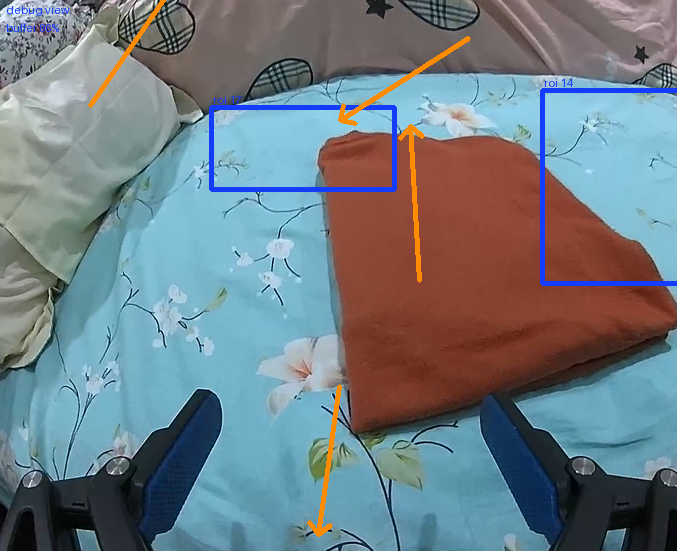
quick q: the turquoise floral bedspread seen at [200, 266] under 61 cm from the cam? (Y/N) Y.
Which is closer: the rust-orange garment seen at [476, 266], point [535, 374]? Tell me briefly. Pretty sure it's point [535, 374].
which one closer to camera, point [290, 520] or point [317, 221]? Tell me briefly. Pretty sure it's point [290, 520].
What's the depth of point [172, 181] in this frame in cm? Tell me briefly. Point [172, 181] sits about 47.7 cm away.
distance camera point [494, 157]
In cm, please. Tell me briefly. I'd say 32.7 cm.
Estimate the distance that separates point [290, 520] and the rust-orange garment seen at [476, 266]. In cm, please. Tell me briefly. It comes to 20.0 cm.
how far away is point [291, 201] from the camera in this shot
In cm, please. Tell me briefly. I'd say 38.3 cm.
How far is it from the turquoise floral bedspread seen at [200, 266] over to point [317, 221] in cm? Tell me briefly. My estimate is 12.7 cm.
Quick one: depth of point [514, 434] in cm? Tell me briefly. Roughly 8.3 cm from the viewpoint.
